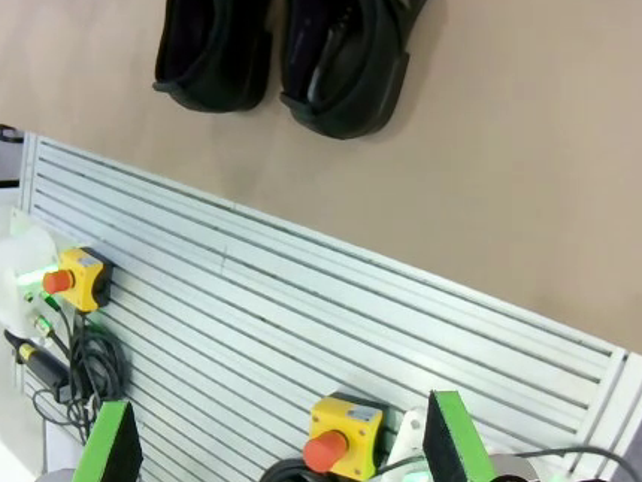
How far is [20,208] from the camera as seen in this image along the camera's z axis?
944 mm

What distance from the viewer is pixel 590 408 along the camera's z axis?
489mm

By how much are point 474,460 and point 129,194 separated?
752 millimetres

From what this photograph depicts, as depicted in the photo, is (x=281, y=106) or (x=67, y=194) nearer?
(x=281, y=106)

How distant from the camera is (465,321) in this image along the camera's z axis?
1.801 feet

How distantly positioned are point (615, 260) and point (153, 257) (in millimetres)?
620

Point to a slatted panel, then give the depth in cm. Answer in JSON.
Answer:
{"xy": [290, 318], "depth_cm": 66.0}

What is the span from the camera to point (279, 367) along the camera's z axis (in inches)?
26.67

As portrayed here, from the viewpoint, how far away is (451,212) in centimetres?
40.9

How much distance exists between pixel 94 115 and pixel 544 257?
0.512 meters

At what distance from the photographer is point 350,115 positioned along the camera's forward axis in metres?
0.367

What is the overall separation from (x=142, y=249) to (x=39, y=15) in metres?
0.379

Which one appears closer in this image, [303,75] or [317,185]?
[303,75]

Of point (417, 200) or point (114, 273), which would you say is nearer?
point (417, 200)

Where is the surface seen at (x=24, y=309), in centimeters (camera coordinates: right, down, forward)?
(-50.3, 11.6, 82.6)

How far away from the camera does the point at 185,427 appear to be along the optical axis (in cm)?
78.7

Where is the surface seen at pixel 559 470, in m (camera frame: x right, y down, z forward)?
(0.257, 0.240, 0.505)

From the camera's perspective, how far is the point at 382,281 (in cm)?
59.1
